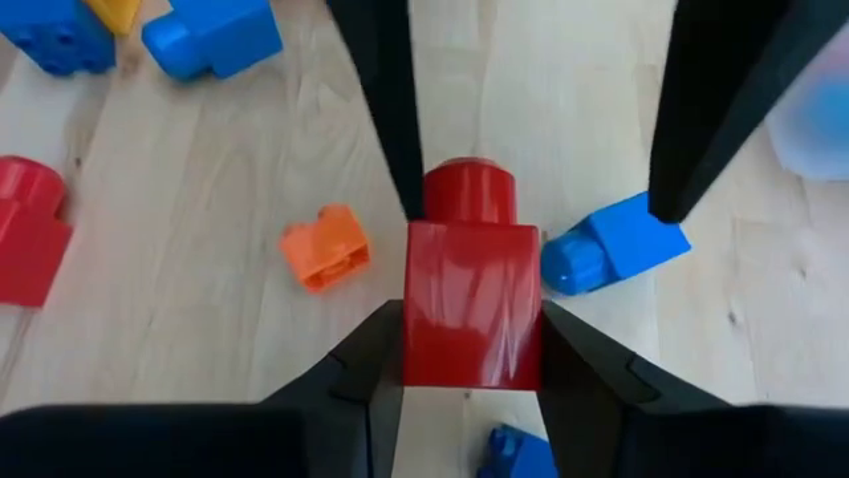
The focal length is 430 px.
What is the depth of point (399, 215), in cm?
21.1
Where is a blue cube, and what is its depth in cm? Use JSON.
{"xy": [216, 35], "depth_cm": 19.8}
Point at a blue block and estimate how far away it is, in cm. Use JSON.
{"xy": [620, 240], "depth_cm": 18.5}
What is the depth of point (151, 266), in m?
0.192
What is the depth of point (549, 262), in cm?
19.3
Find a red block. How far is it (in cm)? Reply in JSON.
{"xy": [33, 233], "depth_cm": 17.3}
